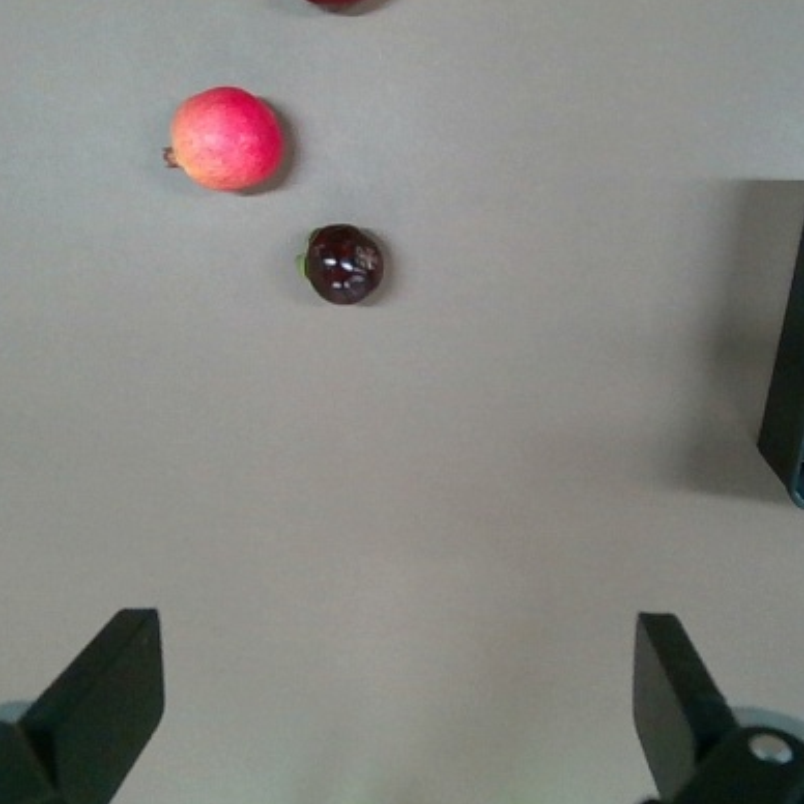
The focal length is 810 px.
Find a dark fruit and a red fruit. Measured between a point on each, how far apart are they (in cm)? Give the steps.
Dark fruit: at (342, 264), depth ≈ 59.3 cm
Red fruit: at (226, 144), depth ≈ 57.1 cm
Gap in the image plane ≈ 11.6 cm
Depth gap = 59.3 - 57.1 = 2.2 cm
Straight-line distance = √(gap in the image plane² + depth gap²) = √(11.6² + 2.2²) = 11.8 cm
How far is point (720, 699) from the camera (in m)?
0.119
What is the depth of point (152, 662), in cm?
14.6
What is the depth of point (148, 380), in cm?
66.8
